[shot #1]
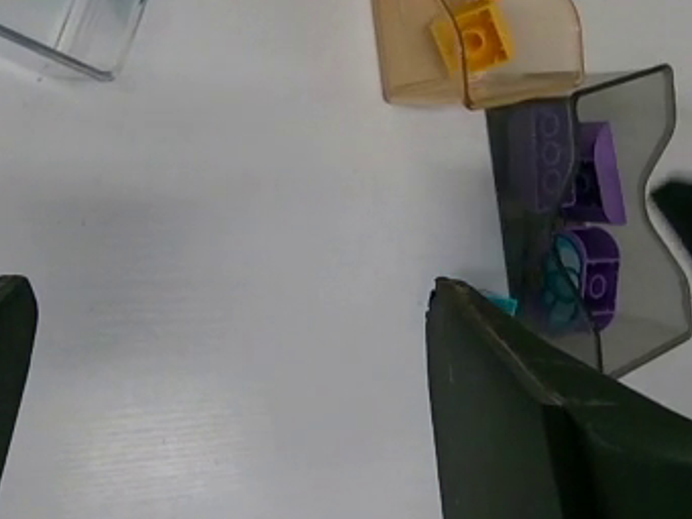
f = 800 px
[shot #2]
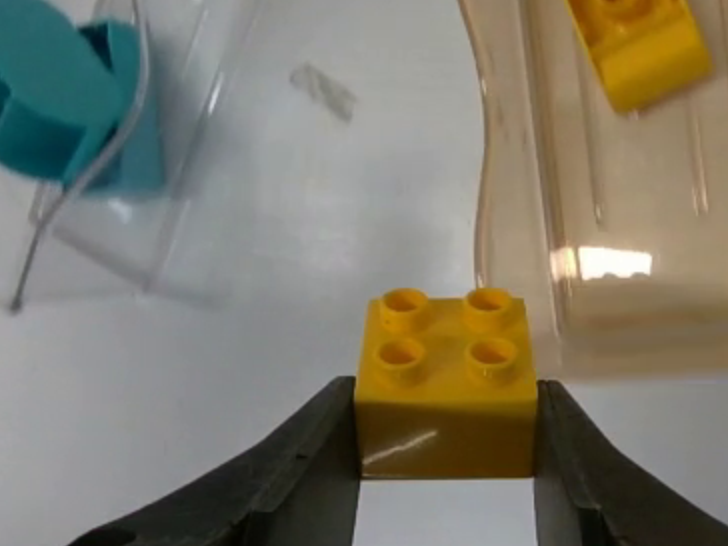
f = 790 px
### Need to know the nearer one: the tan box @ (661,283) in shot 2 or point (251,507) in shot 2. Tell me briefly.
It's point (251,507) in shot 2.

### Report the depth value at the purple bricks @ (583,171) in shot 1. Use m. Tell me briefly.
0.460 m.

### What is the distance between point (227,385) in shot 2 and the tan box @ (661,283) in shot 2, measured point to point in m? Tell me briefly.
Around 0.172 m, point to point.

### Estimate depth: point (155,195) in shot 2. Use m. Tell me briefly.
0.332 m.

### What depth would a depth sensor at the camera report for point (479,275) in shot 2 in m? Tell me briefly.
About 0.269 m from the camera.

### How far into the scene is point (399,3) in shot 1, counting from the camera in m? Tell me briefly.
Depth: 0.410 m.

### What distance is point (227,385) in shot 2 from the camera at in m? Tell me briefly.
It's about 0.318 m away.

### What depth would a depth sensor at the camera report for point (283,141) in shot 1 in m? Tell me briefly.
About 0.387 m.

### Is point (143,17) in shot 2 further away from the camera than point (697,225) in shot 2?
Yep.

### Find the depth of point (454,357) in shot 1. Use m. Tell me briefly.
Point (454,357) in shot 1 sits about 0.124 m away.

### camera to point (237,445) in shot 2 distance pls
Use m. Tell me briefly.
It's roughly 0.317 m from the lens.

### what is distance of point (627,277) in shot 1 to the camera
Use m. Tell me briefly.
0.493 m from the camera.

